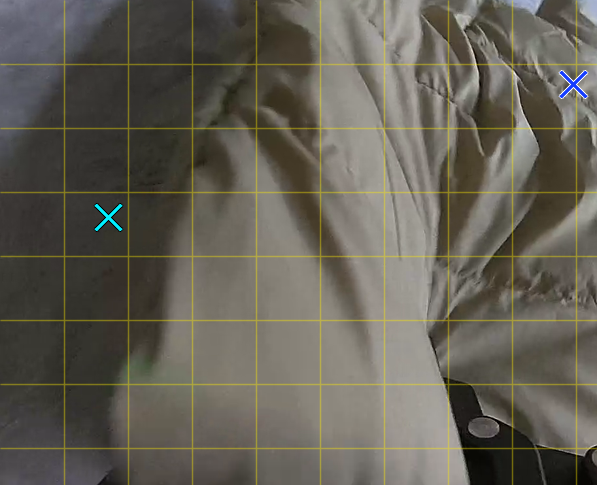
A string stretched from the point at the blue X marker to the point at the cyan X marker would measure 244 mm.
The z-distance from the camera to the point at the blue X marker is 173 mm.
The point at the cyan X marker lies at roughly 165 mm from the camera.
